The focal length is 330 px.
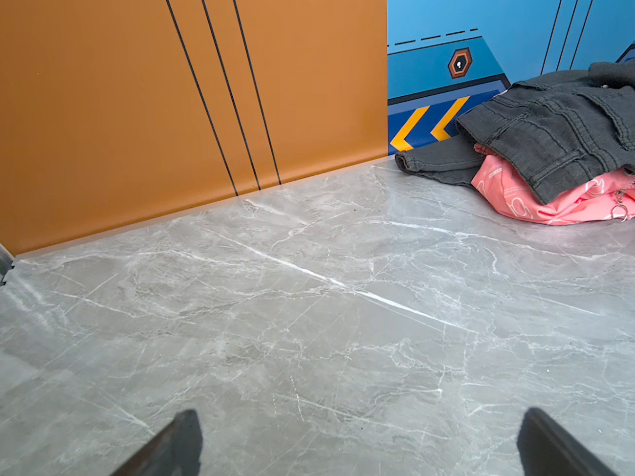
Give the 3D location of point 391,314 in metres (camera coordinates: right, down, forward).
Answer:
(0.079, 0.075, 0.337)

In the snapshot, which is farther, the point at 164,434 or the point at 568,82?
the point at 568,82

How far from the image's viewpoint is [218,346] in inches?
13.76

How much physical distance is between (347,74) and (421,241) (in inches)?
10.56

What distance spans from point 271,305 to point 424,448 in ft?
0.665

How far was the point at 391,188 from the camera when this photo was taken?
49.1cm

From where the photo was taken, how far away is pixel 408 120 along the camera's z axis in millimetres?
567

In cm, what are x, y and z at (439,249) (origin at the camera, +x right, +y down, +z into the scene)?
(15.1, 1.4, 38.9)

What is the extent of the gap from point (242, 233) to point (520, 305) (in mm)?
354

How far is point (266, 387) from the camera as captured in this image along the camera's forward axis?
12.15 inches

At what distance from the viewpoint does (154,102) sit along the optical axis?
466mm

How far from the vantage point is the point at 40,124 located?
1.490 feet

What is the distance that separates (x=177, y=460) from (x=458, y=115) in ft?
2.103

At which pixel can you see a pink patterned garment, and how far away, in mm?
(580, 196), 332 mm

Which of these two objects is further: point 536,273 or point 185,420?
point 536,273

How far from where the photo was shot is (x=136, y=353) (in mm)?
361

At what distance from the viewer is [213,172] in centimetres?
54.2
